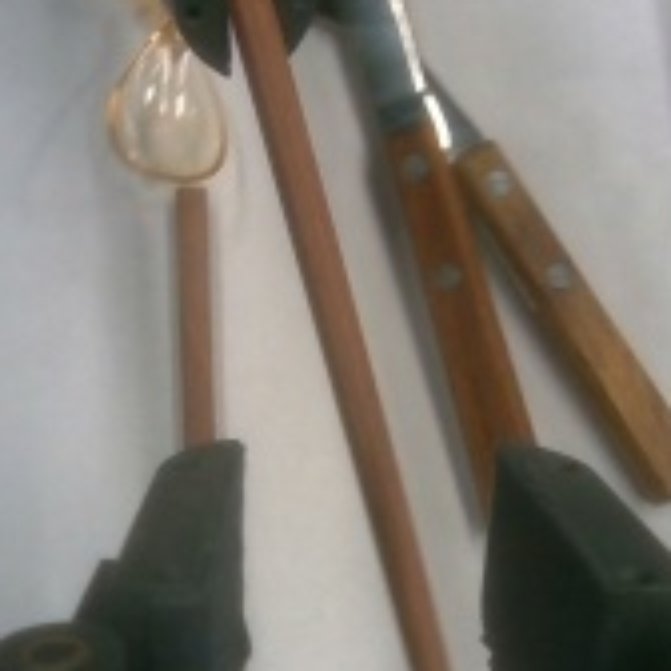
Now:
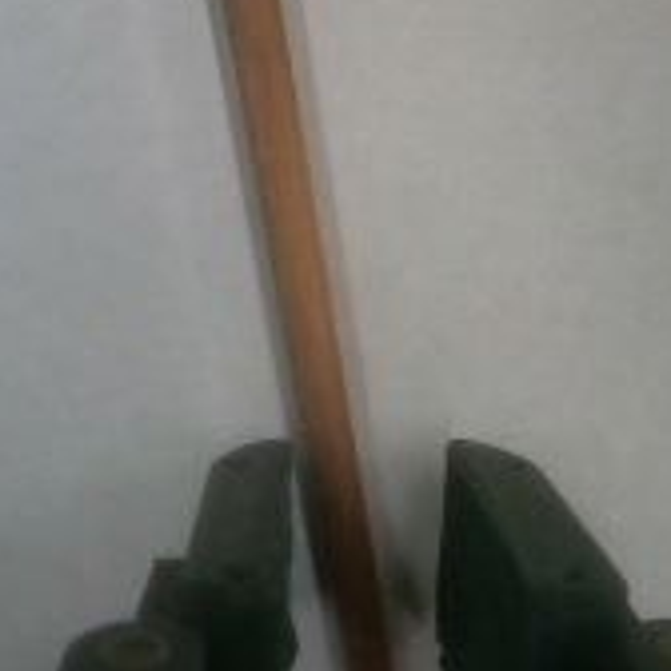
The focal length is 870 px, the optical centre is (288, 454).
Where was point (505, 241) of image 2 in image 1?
[323, 619]
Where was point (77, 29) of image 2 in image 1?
[101, 472]
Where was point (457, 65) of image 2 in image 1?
[307, 520]
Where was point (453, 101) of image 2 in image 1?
[303, 539]
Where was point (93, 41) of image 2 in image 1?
[109, 479]
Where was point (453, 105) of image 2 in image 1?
[303, 541]
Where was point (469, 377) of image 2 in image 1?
out of view
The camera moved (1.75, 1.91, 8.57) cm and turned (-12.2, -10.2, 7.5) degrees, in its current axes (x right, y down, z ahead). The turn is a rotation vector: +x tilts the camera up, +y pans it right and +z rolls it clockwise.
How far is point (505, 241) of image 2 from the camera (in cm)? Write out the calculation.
Match in image 1: (323, 619)
Lens distortion: small
Corrected for the turn = (323, 619) rotated by (12.2, 10.2, -7.5) degrees = (489, 417)
Parallax in y = 417 - 241 = 176 px
Pixels from centre = 417 - 454 = -37 px
Depth = (focal length × move down - pixels from centre × move ahead) / parallax = (870 × 1.91 - (-37) × 8.57) / 176 = (1661.7 - (-317.09)) / 176 = 1978.79 / 176 = 11.2 cm
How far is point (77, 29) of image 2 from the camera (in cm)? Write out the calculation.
Match in image 1: (101, 472)
Lens distortion: small
Corrected for the turn = (101, 472) rotated by (12.2, 10.2, -7.5) degrees = (249, 301)
Parallax in y = 301 - 29 = 272 px
Pixels from centre = 301 - 454 = -153 px
Depth = (focal length × move down - pixels from centre × move ahead) / parallax = (870 × 1.91 - (-153) × 8.57) / 272 = (1661.7 - (-1311.21)) / 272 = 2972.91 / 272 = 10.9 cm
